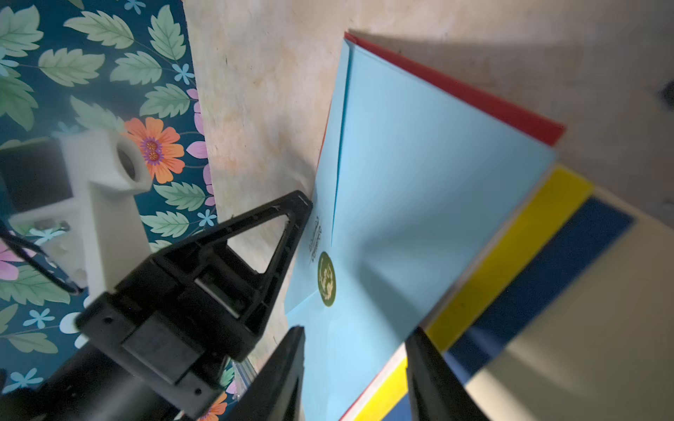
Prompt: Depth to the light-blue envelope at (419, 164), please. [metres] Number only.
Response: 0.090

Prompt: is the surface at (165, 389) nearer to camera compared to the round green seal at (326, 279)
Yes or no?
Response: Yes.

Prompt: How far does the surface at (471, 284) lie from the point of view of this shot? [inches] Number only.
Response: 3.6

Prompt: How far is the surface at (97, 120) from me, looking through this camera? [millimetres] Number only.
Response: 354

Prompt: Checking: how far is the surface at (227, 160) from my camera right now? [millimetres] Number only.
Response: 314

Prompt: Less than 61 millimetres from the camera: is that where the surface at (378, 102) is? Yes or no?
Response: No.

